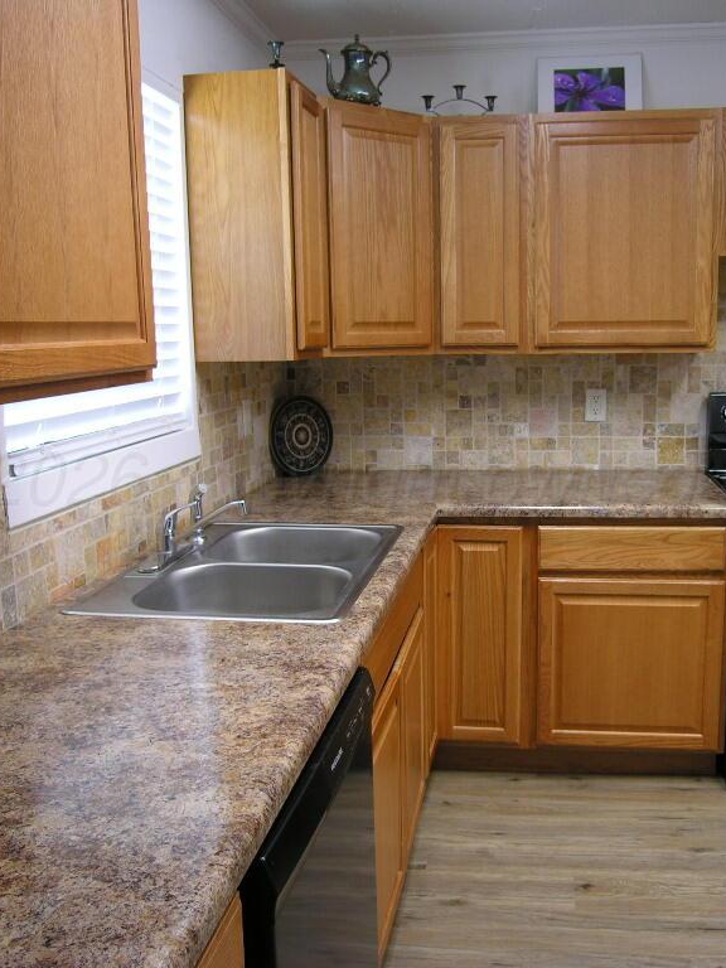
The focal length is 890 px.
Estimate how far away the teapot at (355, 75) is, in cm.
276.7
